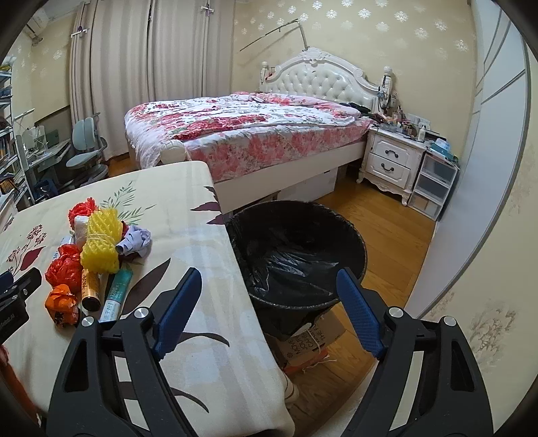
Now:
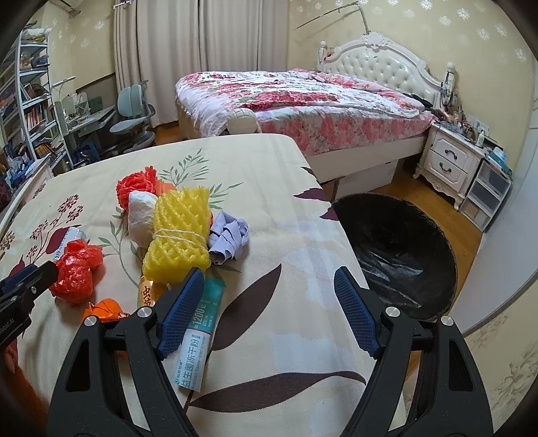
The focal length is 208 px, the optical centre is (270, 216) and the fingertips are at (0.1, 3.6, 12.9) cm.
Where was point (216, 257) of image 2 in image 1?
[120, 250]
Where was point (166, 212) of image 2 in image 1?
[92, 224]
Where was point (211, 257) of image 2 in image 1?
[117, 250]
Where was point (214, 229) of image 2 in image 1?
[125, 236]
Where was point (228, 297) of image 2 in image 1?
[134, 281]
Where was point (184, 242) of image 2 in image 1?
[100, 240]
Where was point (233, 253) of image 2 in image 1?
[131, 248]
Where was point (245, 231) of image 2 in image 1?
[147, 237]
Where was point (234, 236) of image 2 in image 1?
[134, 238]
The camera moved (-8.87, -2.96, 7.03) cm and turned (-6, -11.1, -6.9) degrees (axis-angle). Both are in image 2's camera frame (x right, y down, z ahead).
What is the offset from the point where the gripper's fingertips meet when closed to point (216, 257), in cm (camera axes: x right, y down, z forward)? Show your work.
In image 1: (120, 250)
Lens distortion: too large to triangulate
Depth: about 13.8 cm
Right of the camera = (x - centre x) * depth / focal length = (216 - 270) * 13.8 / 208 = -3.6 cm
Down from the camera = (y - centre y) * depth / focal length = (257 - 216) * 13.8 / 208 = 2.7 cm
From the fingertips = (right, down, depth) - fingertips = (-3.6, 2.7, 13.8) - (0.1, 3.6, 12.9) = (-3.7, -0.9, 0.9) cm
If I closed now, would that point be between the fingertips? maybe
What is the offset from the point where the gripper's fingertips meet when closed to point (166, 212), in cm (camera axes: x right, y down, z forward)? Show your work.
In image 1: (92, 224)
Lens distortion: too large to triangulate
Depth: about 13.5 cm
Right of the camera: about -7.4 cm
Down from the camera: about -0.3 cm
From the fingertips = (right, down, depth) - fingertips = (-7.4, -0.3, 13.5) - (0.1, 3.6, 12.9) = (-7.5, -3.9, 0.6) cm
If I closed now, would that point be between the fingertips? no
